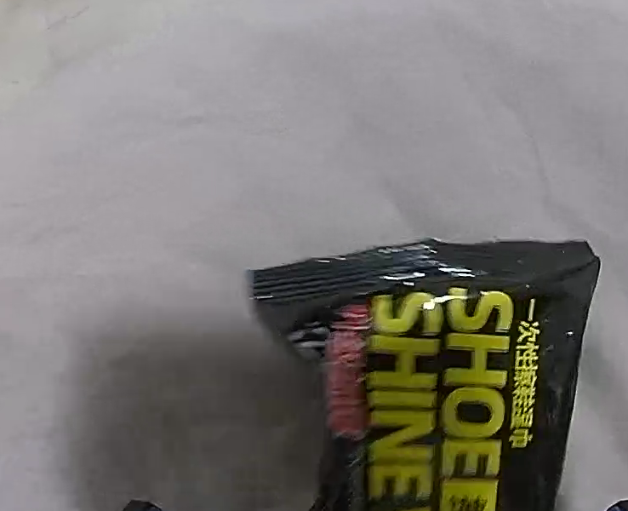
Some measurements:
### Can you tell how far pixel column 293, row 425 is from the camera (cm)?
14.7

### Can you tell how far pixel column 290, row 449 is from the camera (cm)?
14.8

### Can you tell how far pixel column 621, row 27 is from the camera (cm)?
11.4

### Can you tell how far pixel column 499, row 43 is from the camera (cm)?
12.4

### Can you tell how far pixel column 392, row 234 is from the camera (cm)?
13.6

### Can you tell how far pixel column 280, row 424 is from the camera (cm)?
14.8

